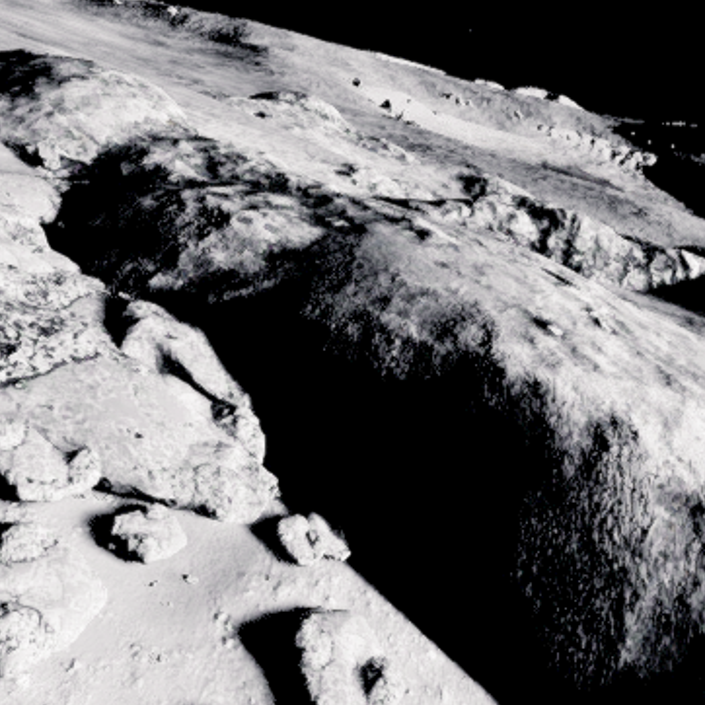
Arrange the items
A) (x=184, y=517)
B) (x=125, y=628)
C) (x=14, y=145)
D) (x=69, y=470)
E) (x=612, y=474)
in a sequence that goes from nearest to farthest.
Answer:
1. (x=125, y=628)
2. (x=69, y=470)
3. (x=184, y=517)
4. (x=612, y=474)
5. (x=14, y=145)

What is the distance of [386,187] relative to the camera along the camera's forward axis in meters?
23.7

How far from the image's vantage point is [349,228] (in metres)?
8.98

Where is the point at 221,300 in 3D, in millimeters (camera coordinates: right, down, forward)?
(-1443, -609, 7334)

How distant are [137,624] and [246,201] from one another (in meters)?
5.98

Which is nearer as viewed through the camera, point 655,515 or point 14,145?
point 655,515

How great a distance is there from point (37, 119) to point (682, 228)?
158 feet

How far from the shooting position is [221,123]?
20606mm

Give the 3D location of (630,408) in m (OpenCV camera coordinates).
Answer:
(3.01, 0.59, 6.41)

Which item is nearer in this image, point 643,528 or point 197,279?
point 643,528

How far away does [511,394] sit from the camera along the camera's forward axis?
632 centimetres

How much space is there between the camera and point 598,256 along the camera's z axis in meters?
19.8

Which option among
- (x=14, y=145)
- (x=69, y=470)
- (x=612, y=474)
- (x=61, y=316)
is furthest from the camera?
(x=14, y=145)

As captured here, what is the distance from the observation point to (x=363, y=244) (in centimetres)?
845

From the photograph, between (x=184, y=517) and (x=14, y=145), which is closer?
(x=184, y=517)

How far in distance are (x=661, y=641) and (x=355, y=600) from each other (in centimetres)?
283

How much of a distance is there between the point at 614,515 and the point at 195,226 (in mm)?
5942

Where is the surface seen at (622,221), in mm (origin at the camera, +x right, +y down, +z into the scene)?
(20214, -9877, 43877)

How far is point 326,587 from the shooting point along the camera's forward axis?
5.69 meters

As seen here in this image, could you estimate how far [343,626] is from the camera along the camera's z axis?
5.09m

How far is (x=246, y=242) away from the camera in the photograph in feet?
26.4

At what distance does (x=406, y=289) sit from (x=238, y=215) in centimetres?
252

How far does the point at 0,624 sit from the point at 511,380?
457 centimetres
